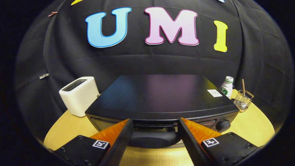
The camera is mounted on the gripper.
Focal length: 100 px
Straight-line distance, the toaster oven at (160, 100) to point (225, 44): 83.2 cm.
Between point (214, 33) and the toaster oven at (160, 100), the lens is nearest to the toaster oven at (160, 100).
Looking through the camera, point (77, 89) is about 32.7 cm away.
